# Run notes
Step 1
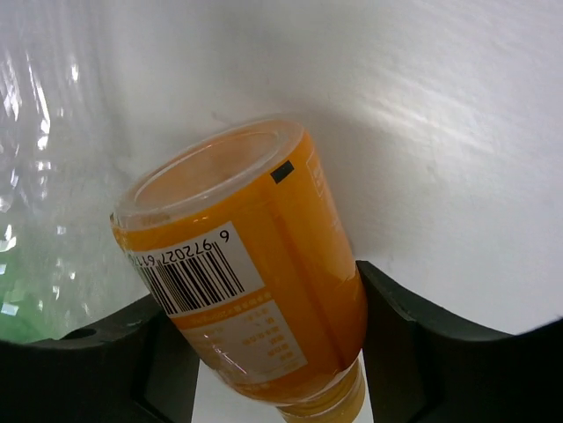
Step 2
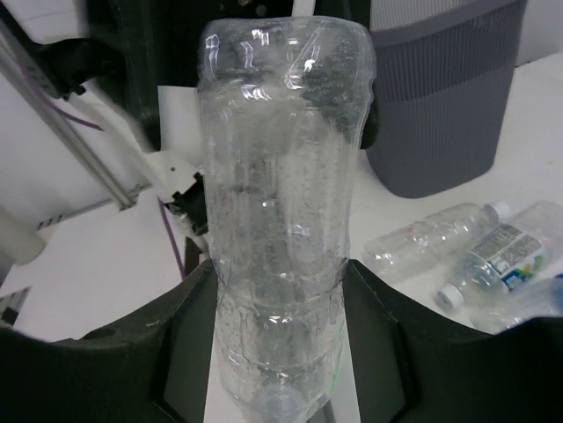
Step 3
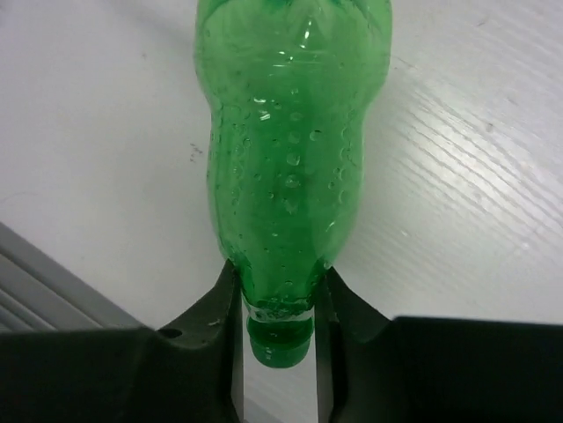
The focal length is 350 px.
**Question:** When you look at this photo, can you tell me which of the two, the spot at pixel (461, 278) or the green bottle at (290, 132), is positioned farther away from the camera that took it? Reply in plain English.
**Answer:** I'd go with the spot at pixel (461, 278).

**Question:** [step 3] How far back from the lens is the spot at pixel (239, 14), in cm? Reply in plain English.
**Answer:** Roughly 9.8cm.

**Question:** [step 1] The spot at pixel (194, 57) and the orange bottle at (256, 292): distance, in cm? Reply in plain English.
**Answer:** Looks like 10.0cm.

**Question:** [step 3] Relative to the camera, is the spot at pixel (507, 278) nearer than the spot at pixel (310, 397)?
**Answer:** Yes.

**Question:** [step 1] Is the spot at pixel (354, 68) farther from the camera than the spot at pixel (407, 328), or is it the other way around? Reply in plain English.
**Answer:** The spot at pixel (354, 68) is deeper.

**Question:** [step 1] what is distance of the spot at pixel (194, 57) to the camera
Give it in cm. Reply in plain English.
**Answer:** Estimated at 13.7cm.

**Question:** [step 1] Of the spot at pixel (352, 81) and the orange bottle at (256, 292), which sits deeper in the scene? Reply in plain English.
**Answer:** The more distant is the spot at pixel (352, 81).

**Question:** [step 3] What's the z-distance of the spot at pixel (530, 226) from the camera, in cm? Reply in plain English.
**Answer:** Estimated at 15.7cm.

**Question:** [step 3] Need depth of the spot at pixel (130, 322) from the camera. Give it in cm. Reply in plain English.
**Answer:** The spot at pixel (130, 322) sits about 22.5cm away.

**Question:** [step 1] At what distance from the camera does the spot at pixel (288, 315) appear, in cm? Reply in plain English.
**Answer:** Depth: 9.1cm.

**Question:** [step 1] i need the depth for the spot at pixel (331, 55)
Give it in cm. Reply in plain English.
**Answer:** It's about 13.2cm away.

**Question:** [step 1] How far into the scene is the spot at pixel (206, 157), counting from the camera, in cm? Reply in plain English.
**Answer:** Roughly 12.2cm from the viewpoint.

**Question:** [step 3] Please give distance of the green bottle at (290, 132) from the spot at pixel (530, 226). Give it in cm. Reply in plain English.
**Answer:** roughly 12.7cm

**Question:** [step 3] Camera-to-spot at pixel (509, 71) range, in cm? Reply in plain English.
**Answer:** I'd estimate 14.5cm.

